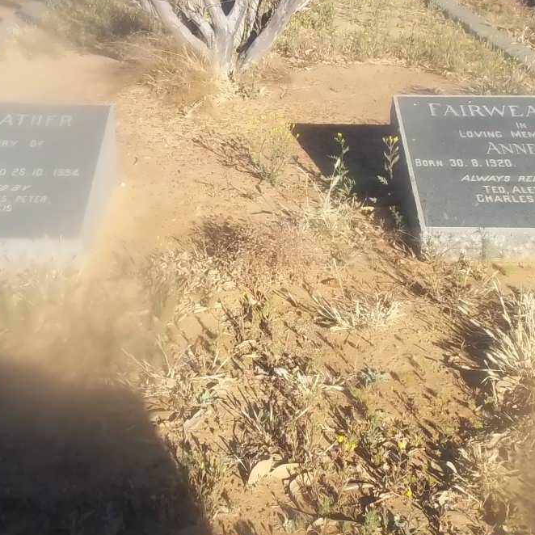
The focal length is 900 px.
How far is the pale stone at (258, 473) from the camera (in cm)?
178.4
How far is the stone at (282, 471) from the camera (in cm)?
176.6
